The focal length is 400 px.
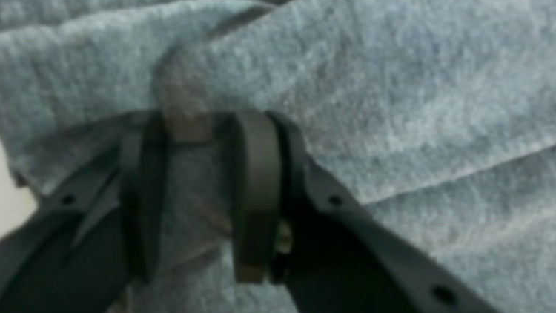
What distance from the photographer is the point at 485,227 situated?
130 millimetres

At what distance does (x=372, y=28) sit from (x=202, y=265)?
7.7 cm

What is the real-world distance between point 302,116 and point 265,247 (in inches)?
1.40

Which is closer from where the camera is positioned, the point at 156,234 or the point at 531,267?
the point at 156,234

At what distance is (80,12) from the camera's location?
10.2 cm

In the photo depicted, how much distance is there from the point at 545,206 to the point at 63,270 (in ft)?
0.452

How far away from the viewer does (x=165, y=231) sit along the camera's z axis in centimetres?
10.2

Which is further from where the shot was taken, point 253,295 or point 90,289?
point 253,295

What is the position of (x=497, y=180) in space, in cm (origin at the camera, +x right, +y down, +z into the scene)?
(6.5, 0.7, 13.4)

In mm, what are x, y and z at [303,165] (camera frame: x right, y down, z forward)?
(5, 2, 92)

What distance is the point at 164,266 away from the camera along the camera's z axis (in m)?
0.104

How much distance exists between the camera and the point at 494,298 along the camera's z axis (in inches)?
5.59

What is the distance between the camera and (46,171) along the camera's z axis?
0.093 meters

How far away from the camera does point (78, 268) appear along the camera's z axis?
0.070m

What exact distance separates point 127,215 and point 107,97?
0.032 meters

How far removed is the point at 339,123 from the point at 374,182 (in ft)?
0.063

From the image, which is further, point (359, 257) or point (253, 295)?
point (253, 295)

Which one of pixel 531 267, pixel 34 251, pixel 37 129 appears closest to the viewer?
pixel 34 251

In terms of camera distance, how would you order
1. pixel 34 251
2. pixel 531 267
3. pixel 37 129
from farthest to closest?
pixel 531 267, pixel 37 129, pixel 34 251

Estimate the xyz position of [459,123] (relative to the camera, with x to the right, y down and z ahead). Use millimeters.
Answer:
(52, -10, 130)

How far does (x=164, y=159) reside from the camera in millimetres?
100

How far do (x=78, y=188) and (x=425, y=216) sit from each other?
0.305 ft

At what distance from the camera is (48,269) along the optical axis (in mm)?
63
